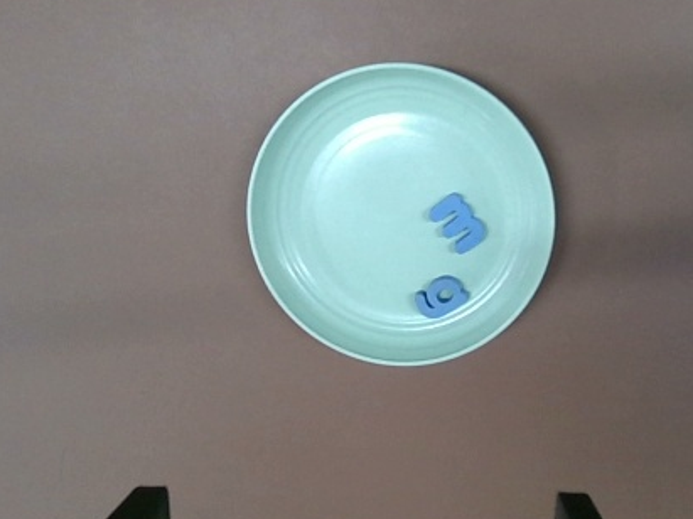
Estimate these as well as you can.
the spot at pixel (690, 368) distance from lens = 43 cm
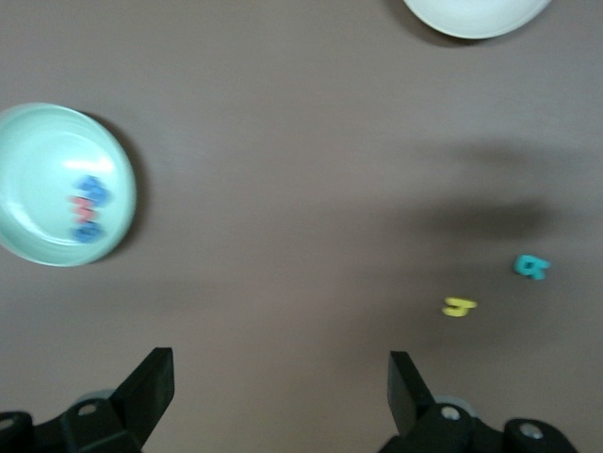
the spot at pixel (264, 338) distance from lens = 50 cm
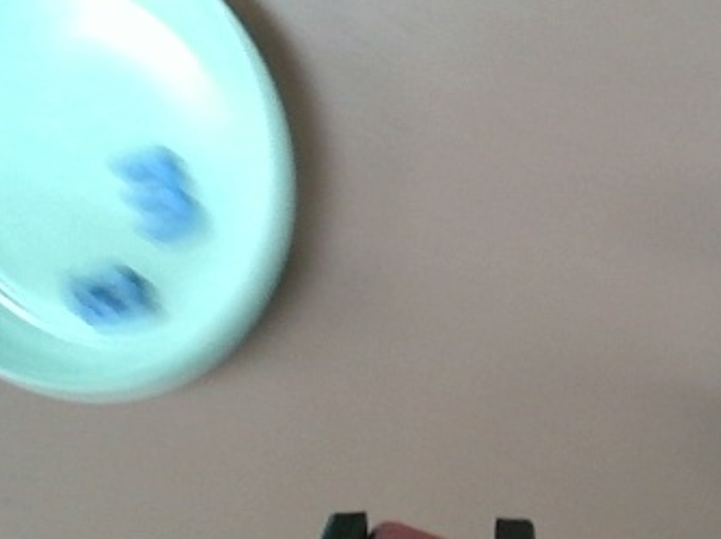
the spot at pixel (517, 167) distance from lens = 33 cm
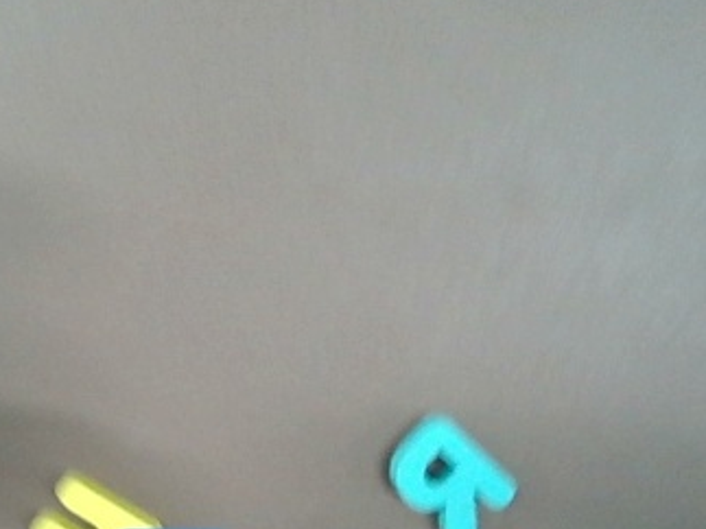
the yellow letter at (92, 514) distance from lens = 24 cm
